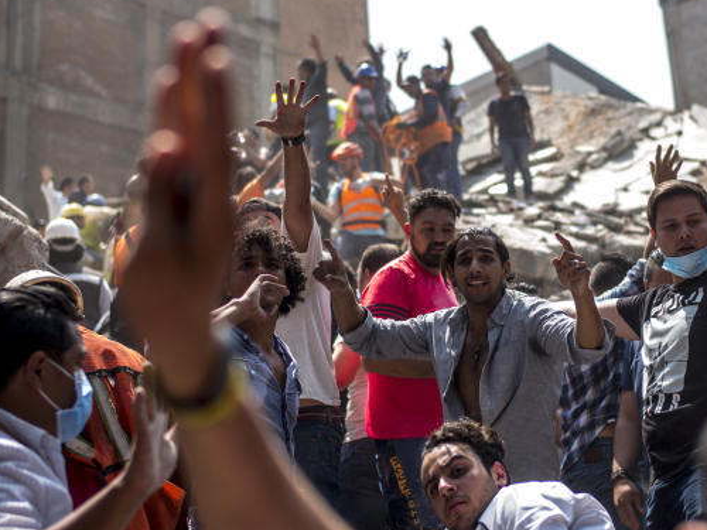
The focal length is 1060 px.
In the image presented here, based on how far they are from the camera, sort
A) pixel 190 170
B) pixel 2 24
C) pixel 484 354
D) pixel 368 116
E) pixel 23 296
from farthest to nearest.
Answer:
pixel 2 24 → pixel 368 116 → pixel 484 354 → pixel 23 296 → pixel 190 170

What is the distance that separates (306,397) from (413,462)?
0.63m

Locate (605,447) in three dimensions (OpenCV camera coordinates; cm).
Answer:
(123, 89, 511)

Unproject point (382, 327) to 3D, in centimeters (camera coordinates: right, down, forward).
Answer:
(13, 28, 483)

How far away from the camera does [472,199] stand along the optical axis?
1423cm

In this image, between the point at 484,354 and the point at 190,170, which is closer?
the point at 190,170

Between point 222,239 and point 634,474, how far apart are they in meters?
4.17

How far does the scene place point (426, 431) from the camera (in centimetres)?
494

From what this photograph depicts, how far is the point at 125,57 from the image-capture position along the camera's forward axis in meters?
26.0

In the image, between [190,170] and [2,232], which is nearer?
[190,170]

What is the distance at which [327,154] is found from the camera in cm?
1352

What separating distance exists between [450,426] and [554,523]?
82 cm

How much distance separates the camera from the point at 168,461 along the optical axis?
2314 millimetres

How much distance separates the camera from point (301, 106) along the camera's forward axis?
454 cm

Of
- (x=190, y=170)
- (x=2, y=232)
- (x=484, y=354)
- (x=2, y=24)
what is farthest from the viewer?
(x=2, y=24)

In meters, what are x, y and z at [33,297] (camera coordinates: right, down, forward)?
(-0.80, 0.08, 2.79)

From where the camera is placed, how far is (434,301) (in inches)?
209

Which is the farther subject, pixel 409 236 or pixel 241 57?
pixel 241 57

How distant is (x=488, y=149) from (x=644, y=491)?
53.9 feet

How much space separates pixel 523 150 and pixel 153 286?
43.4ft

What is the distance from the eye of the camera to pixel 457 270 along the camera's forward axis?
4.72 meters

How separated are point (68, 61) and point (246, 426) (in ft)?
82.1

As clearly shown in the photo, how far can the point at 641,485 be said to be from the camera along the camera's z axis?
5236 mm
